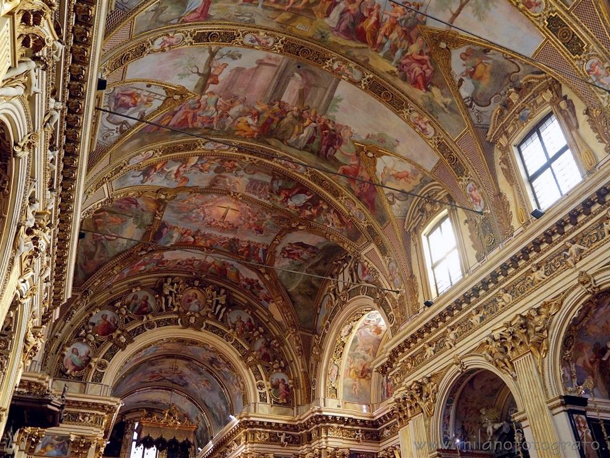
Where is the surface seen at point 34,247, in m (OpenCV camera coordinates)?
(-4.06, 0.28, 7.98)

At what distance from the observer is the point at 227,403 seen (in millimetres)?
22127

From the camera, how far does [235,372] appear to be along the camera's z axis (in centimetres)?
2022

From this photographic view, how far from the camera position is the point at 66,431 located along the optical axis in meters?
16.1

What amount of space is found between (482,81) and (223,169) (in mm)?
7492

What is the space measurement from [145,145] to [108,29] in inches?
161

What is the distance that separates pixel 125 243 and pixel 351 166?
8.40 metres

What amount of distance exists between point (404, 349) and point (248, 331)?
27.4 feet

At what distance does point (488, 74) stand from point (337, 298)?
10028 millimetres

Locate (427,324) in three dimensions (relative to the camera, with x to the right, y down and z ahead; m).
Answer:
(2.96, 2.31, 12.76)

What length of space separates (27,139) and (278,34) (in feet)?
23.7

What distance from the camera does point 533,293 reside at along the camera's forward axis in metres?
10.1

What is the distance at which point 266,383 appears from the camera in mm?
19586

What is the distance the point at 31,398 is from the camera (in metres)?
11.1

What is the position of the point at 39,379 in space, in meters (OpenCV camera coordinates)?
(-7.84, 4.46, 15.71)

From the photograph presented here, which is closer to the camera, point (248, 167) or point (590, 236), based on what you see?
point (590, 236)

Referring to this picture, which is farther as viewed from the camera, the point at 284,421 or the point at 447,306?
the point at 284,421

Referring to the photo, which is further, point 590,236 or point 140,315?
point 140,315

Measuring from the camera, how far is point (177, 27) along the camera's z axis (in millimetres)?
10889

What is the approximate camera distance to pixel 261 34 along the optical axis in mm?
11857

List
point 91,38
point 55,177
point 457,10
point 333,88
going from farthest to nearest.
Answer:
point 333,88
point 457,10
point 55,177
point 91,38

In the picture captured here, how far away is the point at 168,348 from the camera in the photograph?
70.1 feet

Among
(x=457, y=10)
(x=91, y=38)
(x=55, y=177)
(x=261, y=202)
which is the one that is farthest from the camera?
(x=261, y=202)
